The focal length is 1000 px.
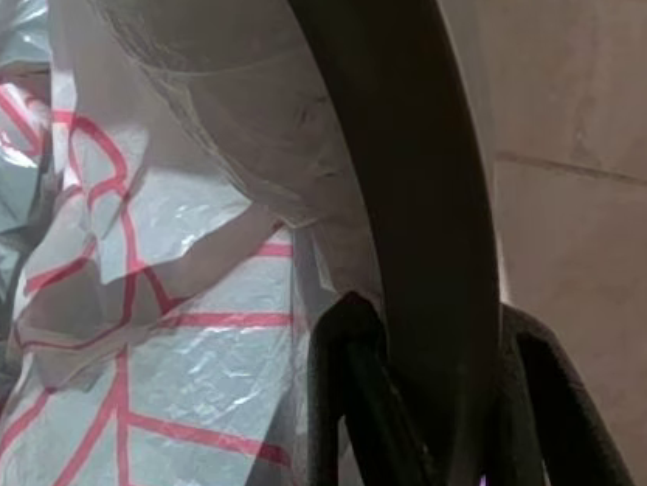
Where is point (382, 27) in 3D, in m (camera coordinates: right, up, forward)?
(0.005, 0.017, 0.085)

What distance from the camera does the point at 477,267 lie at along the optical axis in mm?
95

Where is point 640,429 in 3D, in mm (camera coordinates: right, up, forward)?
(171, -100, 524)

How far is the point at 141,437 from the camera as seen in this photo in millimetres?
163

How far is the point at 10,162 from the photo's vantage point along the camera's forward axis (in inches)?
10.44

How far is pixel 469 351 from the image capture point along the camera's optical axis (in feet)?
0.325

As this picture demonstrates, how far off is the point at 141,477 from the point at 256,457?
22mm

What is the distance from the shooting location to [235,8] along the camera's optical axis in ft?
0.371

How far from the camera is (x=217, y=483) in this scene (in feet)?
0.507

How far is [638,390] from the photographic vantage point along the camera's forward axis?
0.506 metres

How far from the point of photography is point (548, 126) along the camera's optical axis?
41.6 centimetres

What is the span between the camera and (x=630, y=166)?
42.7 cm

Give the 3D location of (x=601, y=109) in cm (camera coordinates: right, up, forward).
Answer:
(11.3, 5.3, 41.2)
